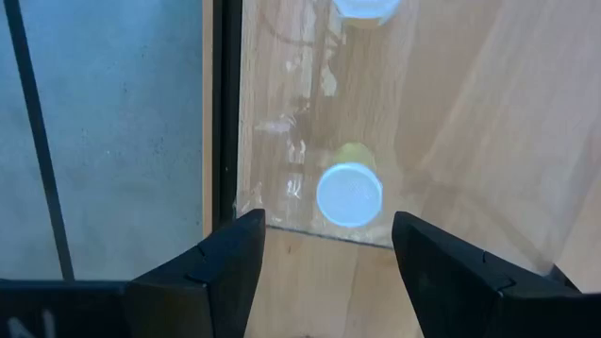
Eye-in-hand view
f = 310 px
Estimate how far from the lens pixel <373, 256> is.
approximately 0.249 m
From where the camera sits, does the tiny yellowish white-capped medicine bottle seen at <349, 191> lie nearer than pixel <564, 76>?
yes
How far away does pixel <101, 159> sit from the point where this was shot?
approximately 1.002 m
